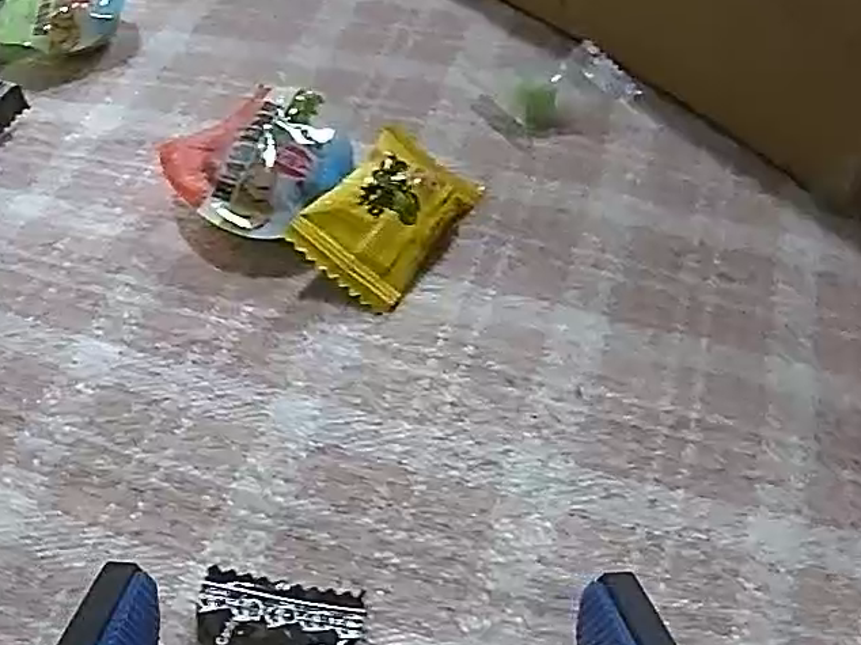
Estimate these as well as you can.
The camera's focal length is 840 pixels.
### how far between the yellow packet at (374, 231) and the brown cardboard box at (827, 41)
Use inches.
4 in

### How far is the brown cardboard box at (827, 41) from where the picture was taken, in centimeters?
16 cm

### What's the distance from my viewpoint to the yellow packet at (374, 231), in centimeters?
18 cm

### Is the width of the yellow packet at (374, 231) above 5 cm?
no

